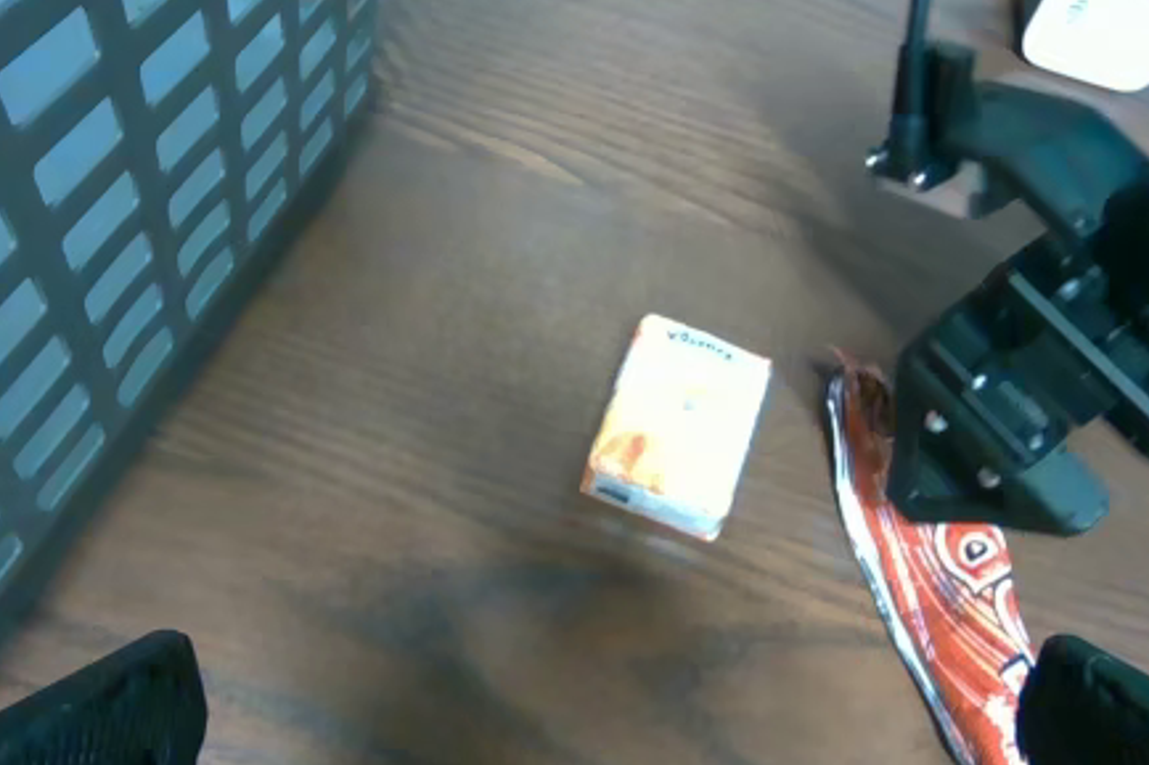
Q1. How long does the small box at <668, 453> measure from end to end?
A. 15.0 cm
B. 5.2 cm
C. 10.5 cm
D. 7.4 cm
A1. D

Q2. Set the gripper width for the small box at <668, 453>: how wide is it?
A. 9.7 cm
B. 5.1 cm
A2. B

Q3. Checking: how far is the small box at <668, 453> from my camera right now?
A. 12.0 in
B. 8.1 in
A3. A

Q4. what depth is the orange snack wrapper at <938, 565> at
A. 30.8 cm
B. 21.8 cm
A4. A

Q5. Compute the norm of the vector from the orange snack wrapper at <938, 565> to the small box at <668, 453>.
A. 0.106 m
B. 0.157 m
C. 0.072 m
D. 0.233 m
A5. A

